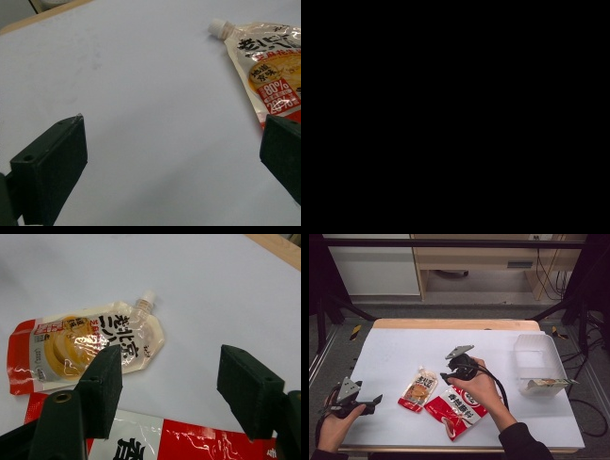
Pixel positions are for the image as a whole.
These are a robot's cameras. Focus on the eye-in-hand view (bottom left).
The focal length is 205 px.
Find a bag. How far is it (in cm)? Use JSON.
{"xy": [180, 441], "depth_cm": 18.4}
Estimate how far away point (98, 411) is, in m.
0.072
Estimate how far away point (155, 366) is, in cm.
22.1
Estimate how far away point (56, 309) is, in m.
0.255
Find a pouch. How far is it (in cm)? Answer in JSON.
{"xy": [81, 344], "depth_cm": 21.2}
